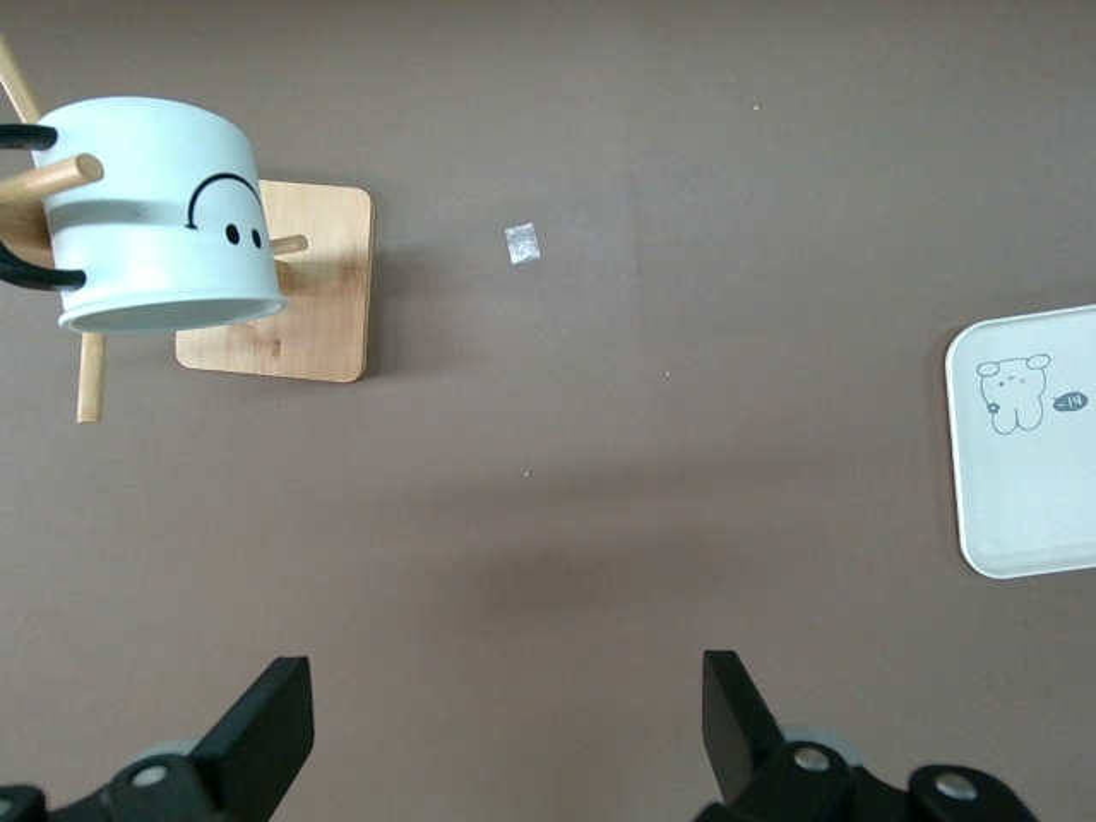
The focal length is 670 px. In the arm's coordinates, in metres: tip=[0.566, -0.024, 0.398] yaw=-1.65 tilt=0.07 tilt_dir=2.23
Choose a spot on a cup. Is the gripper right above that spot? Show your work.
Cup: pixel (156, 218)
Spot straight below the gripper: (564, 429)
Offset right in the picture ≈ -0.160 m
Offset up in the picture ≈ 0.133 m
Picture right, in the arm's axes = (cos(yaw), sin(yaw)) = (cos(-1.65), sin(-1.65)) = (-0.079, -0.997)
Picture up, in the arm's axes = (-sin(yaw), cos(yaw)) = (0.997, -0.079)
Move = offset right · picture right + offset up · picture up = -0.160 · (-0.079, -0.997) + 0.133 · (0.997, -0.079) = (0.145, 0.149) m
New position = tip + move = (0.566, -0.024) + (0.145, 0.149) = (0.711, 0.125) m
Length of the move = √(0.145² + 0.149²) = 0.208 m
Lined up (within 0.02 m)? 0.208 ≥ 0.02, so no
